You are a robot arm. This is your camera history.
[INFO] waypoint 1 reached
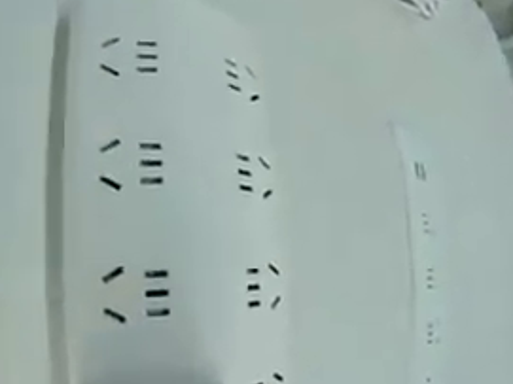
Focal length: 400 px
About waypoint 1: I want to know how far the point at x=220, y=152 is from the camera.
~15.7 centimeters
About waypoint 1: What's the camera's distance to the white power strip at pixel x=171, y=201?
~14.0 centimeters
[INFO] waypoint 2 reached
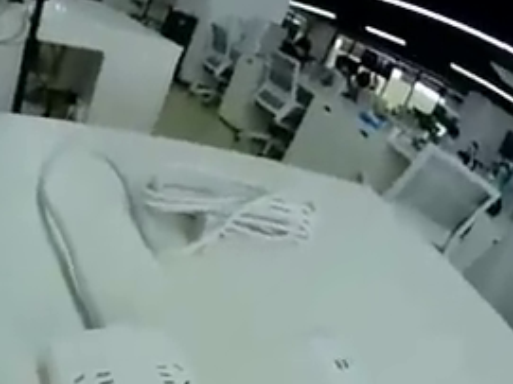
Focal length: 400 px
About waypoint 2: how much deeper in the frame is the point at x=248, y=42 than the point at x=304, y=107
~61.1 centimeters
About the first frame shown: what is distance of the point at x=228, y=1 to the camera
~23.2 centimeters
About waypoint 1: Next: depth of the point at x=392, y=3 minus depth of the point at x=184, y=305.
~25.7 centimeters
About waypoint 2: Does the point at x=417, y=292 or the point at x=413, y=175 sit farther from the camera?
the point at x=413, y=175
